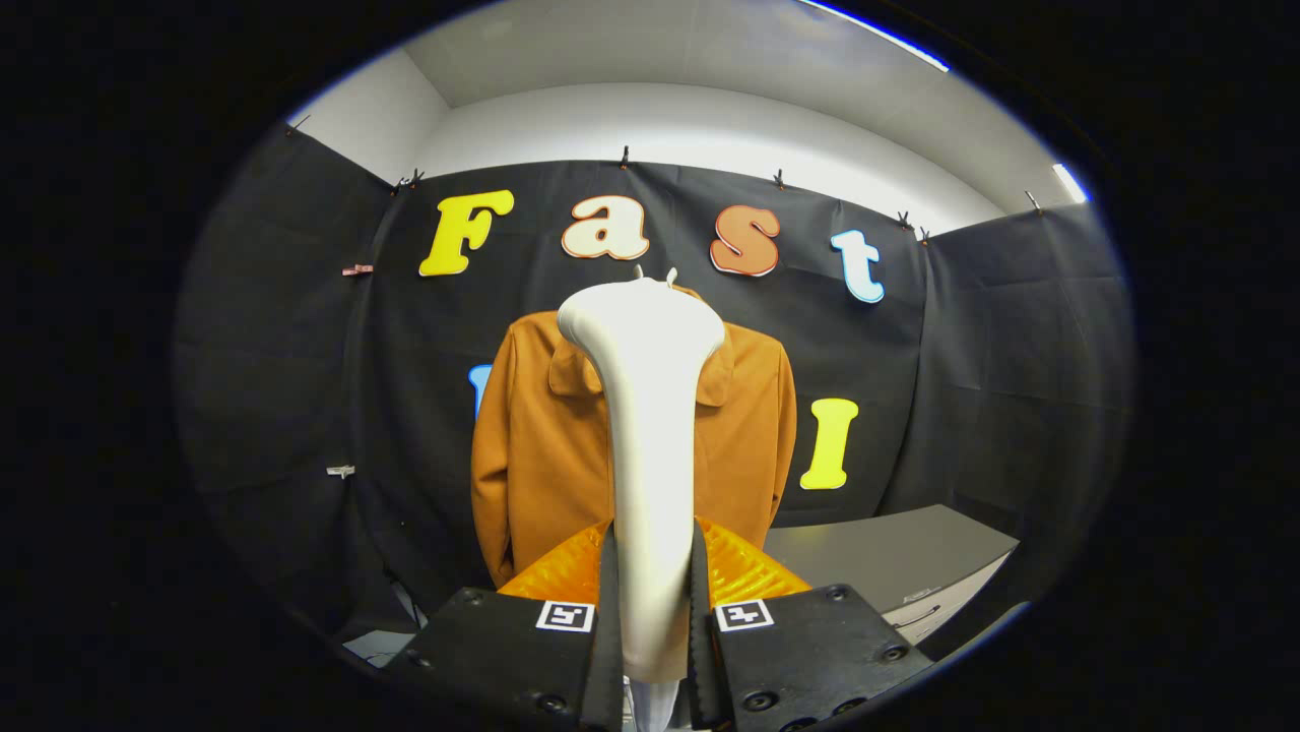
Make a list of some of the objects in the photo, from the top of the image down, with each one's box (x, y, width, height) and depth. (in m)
- black curtain: [356, 161, 569, 445]; 0.735 m
- yellow letter: [418, 190, 96, 87]; 0.753 m
- yellow letter: [562, 195, 86, 65]; 0.806 m
- blue letter: [831, 230, 54, 73]; 0.838 m
- brown jacket: [471, 311, 325, 277]; 0.382 m
- yellow letter: [800, 399, 58, 91]; 0.853 m

